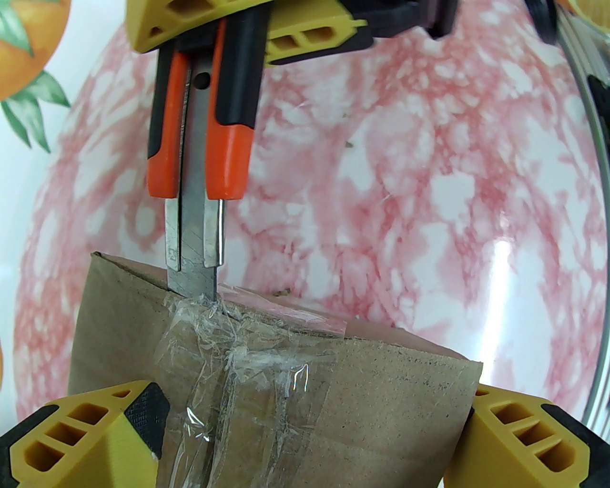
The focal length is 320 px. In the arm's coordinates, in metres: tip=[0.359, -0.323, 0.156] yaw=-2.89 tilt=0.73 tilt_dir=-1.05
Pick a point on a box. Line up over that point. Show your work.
Box: at (375, 412)
Going straight down, the gripper lands at: (280, 394)
Gap right in the image ≈ 0.028 m
Gap up in the image ≈ -0.001 m
Image right, in the arm's axes = (cos(yaw), sin(yaw)) = (cos(-2.89), sin(-2.89)) = (-0.969, -0.249)
Image up, in the arm's axes = (-sin(yaw), cos(yaw)) = (0.249, -0.969)
Move = gap right * image right + gap up * image up = 0.028 * (-0.969, -0.249) + (-0.001) * (0.249, -0.969) = (-0.027, -0.006) m
Goal = tip + move = (0.359, -0.323) + (-0.027, -0.006) = (0.332, -0.329) m
Length of the move = sqrt((-0.027)^2 + (-0.006)^2) = 0.028 m
Lined up to begin with (within 0.02 m)? 0.028 >= 0.02, so no
